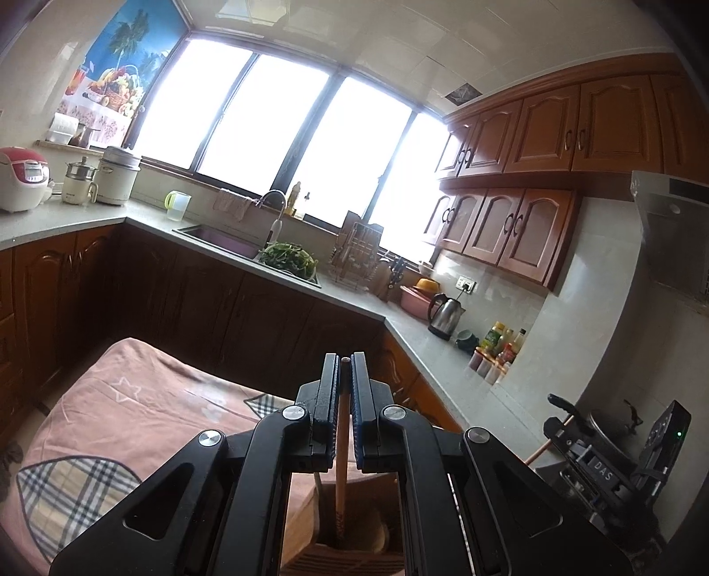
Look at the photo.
estimated depth of the pink cloth at x=132, y=421: 0.28 metres
farther item, the wooden chopstick at x=341, y=479 vs the spot at x=312, y=151: the spot at x=312, y=151
farther object (the spot at x=535, y=412 | the kettle at x=446, y=317): the kettle at x=446, y=317
the spot at x=519, y=318 distance from viewpoint: 1.15 metres
farther from camera (the spot at x=160, y=102 vs the spot at x=178, y=405): the spot at x=160, y=102
the spot at x=519, y=318–the wooden chopstick at x=341, y=479 distance: 1.35 metres
measured depth of the spot at x=357, y=98: 1.70 metres
distance between the spot at x=357, y=98 and the kettle at x=446, y=317: 1.69 metres
